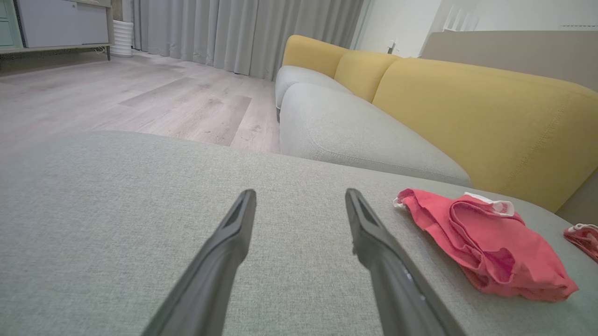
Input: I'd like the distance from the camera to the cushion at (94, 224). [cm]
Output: 18.9 cm
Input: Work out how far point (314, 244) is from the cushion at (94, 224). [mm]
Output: 195 mm
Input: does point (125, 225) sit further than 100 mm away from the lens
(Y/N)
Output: Y
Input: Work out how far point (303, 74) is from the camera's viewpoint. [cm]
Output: 192.1 cm
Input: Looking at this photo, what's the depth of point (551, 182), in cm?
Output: 64.3 cm
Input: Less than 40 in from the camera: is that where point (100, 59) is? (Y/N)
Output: N
